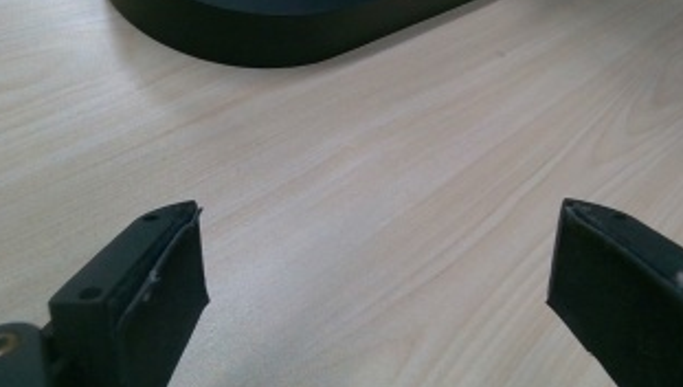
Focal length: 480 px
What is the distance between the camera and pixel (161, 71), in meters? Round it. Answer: That's 0.21 m.
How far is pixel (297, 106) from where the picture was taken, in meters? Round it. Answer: Depth: 0.22 m.
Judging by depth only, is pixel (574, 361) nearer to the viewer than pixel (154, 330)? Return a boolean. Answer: False
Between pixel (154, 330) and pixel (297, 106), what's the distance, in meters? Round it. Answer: The distance is about 0.15 m.
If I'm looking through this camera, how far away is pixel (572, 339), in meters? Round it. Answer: 0.18 m, roughly.
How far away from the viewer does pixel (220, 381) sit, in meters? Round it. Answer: 0.14 m.
